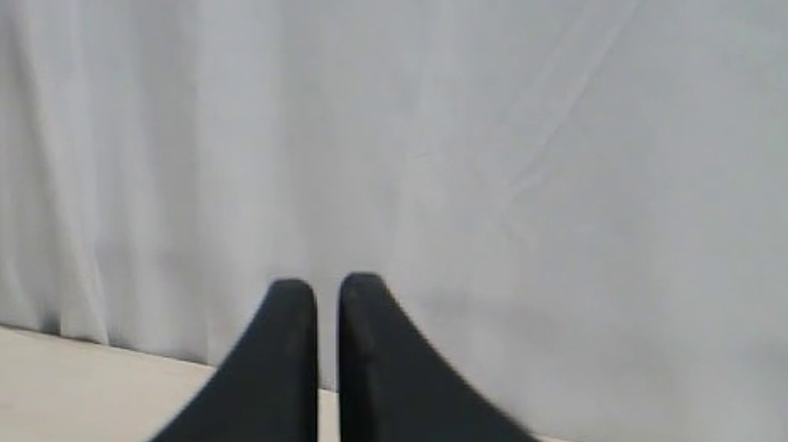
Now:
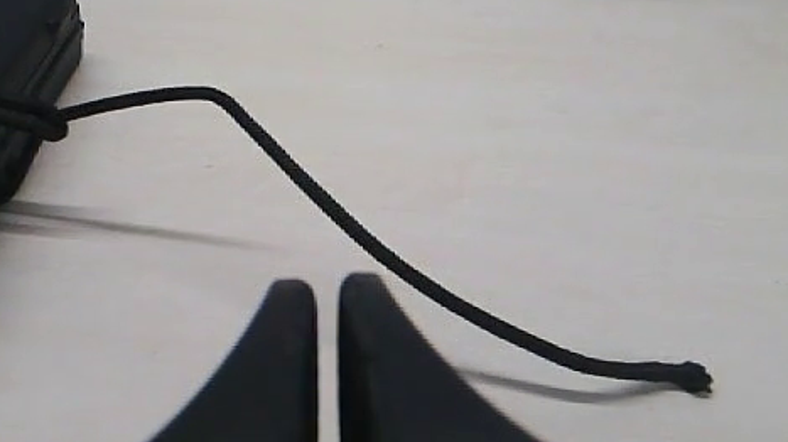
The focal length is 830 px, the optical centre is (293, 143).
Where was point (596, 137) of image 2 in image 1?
out of view
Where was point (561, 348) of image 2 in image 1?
out of view
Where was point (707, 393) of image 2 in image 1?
out of view
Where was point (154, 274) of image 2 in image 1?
out of view
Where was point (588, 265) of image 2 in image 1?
out of view
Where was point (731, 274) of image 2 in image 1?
out of view
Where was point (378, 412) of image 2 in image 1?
on the gripper
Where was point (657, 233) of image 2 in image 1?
out of view
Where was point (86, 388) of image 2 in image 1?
out of view
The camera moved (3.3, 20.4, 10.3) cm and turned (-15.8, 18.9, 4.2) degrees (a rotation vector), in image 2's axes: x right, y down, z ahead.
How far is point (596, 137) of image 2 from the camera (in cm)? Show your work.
Same point in image 1: out of view, so can't triangulate
Depth ≈ 49.2 cm
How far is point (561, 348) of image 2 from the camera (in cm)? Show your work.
Same point in image 1: out of view, so can't triangulate
Depth ≈ 34.2 cm
